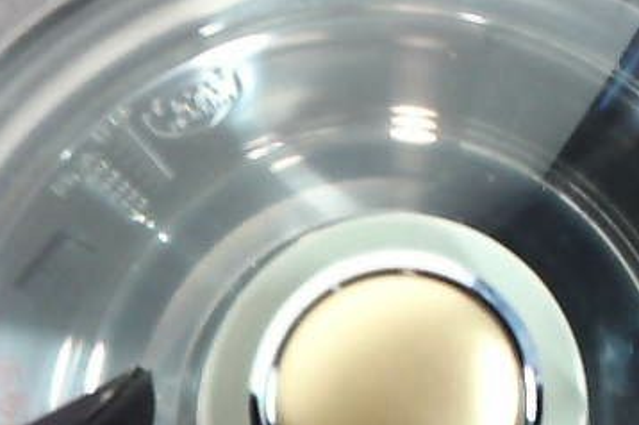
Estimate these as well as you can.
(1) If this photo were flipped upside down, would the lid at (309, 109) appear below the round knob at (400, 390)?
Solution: yes
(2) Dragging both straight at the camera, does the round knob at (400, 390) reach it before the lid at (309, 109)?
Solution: yes
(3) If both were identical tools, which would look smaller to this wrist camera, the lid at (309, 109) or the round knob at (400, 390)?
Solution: the lid
